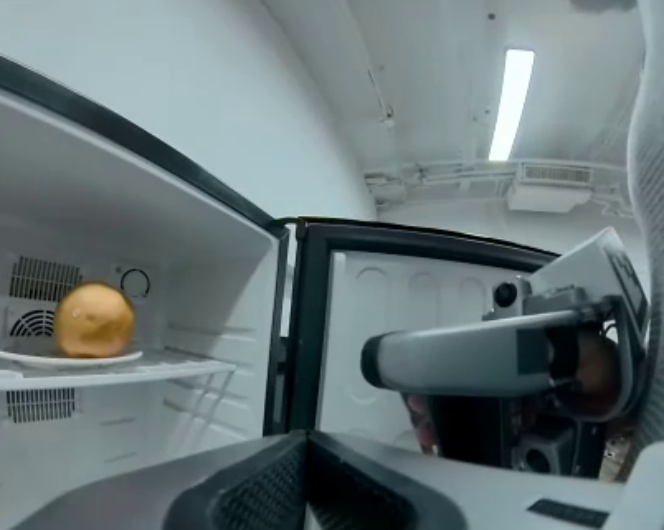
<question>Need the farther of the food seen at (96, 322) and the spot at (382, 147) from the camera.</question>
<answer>the spot at (382, 147)</answer>
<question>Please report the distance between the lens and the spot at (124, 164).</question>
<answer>roughly 13.3 cm</answer>
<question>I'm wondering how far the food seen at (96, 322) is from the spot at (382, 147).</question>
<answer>roughly 297.8 cm</answer>
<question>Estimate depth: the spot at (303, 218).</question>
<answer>roughly 28.7 cm</answer>
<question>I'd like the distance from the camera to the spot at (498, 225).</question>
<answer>roughly 305.2 cm</answer>
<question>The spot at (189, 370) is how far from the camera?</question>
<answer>roughly 20.7 cm</answer>
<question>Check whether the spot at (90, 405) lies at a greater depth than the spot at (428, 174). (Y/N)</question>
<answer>N</answer>
